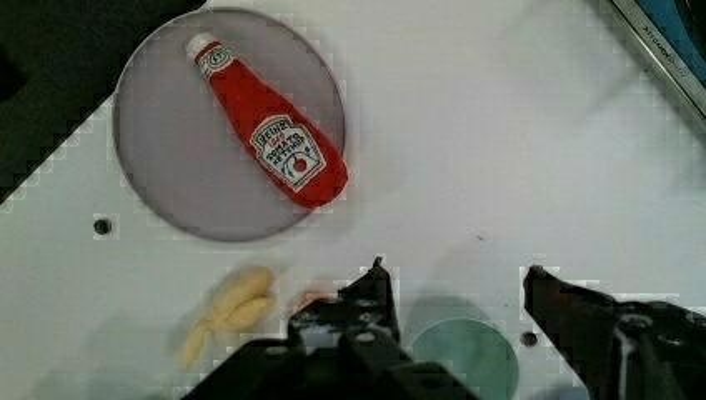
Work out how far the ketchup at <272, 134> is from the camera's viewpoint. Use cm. around 48.6cm
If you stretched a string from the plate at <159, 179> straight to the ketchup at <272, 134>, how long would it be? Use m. around 0.145m
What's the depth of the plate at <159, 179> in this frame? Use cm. around 54.1cm
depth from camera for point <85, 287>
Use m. around 0.547m
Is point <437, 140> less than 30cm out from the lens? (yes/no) no
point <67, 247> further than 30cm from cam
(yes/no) yes
